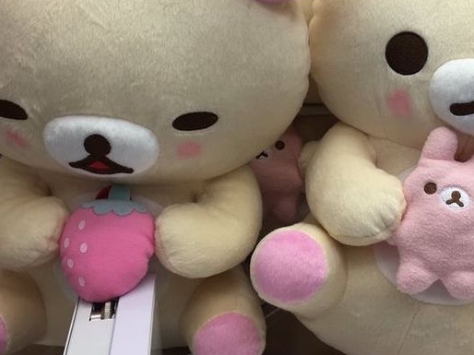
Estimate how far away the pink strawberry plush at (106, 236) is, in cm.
73.8
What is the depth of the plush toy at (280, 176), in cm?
94.9
